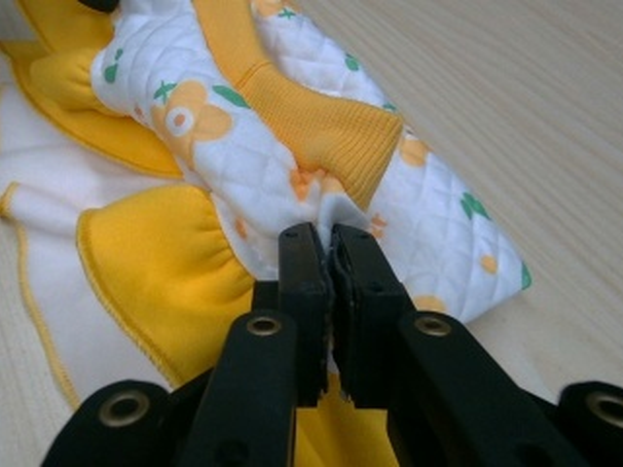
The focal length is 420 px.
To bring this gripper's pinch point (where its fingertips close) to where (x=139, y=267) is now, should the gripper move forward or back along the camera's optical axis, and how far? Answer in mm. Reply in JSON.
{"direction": "back", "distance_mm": 22}

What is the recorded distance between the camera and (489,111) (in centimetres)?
22.8

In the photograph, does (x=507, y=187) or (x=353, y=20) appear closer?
(x=507, y=187)

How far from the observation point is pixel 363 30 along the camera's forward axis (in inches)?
9.86

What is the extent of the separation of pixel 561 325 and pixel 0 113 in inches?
10.28

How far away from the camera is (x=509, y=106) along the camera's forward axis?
23.2 cm

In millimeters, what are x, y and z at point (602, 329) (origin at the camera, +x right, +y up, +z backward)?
(115, -38, -174)

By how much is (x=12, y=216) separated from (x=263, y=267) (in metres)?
0.132

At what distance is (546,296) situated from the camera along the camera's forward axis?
0.584 feet

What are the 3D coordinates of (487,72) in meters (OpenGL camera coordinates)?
(0.099, 0.091, -0.244)

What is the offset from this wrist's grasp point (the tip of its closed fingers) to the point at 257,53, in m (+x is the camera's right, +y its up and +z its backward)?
(-0.017, 0.059, -0.009)

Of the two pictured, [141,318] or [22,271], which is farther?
[22,271]

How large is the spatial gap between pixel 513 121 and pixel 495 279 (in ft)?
0.378

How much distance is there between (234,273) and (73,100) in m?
0.122

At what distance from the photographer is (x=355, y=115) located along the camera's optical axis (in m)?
0.096

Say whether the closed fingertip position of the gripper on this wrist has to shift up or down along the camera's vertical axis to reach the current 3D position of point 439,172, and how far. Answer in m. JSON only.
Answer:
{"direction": "up", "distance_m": 0.030}

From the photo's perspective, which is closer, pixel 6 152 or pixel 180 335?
pixel 180 335

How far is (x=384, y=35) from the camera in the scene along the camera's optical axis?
250mm

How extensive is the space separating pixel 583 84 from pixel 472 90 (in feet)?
0.226

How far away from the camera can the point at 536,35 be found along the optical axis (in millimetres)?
267

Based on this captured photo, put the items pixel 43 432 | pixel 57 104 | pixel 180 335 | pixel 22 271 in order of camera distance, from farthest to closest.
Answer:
pixel 57 104 > pixel 22 271 > pixel 43 432 > pixel 180 335

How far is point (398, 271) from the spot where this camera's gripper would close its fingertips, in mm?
34

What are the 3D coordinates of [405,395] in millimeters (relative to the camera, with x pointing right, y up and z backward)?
(15, -26, -69)

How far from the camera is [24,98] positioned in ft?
0.624

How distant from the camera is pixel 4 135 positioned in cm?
18.2

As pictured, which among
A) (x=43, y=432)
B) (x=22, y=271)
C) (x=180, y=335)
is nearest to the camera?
(x=180, y=335)

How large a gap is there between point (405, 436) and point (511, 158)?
0.593ft
